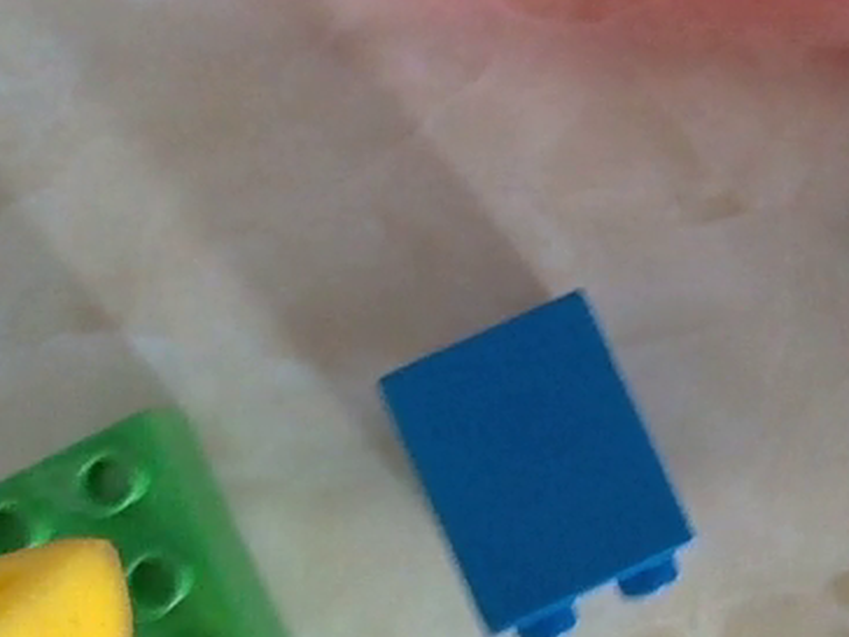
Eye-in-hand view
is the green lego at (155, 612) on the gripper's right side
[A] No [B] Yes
[A]
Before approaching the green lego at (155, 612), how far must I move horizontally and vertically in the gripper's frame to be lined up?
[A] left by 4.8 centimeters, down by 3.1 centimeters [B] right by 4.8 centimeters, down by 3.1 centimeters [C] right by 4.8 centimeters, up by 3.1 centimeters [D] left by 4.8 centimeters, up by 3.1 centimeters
[A]
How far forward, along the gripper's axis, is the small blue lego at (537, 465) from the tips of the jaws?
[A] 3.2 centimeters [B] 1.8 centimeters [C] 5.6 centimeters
[A]
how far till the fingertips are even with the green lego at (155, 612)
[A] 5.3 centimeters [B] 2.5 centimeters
[B]
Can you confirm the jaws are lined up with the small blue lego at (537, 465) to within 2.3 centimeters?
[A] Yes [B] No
[A]
